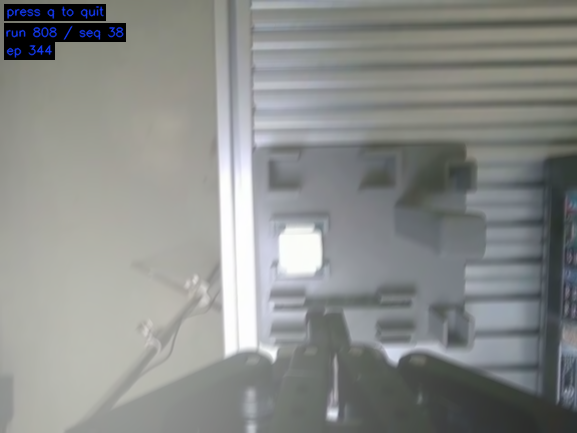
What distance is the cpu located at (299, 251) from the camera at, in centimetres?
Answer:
34.8 centimetres
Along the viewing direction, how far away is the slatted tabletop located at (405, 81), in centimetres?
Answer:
35.5 centimetres
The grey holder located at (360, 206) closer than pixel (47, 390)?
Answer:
yes
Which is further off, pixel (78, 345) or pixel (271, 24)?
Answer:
pixel (78, 345)
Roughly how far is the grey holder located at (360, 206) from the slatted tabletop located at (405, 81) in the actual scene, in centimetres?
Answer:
13.5 centimetres
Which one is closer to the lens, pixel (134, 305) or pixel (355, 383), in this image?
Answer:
pixel (355, 383)
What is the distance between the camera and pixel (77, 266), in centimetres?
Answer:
118.7 centimetres
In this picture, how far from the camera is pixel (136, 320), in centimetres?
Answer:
119.1 centimetres
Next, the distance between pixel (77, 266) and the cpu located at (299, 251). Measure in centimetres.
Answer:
111.5 centimetres
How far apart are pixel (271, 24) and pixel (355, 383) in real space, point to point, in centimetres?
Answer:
35.5 centimetres
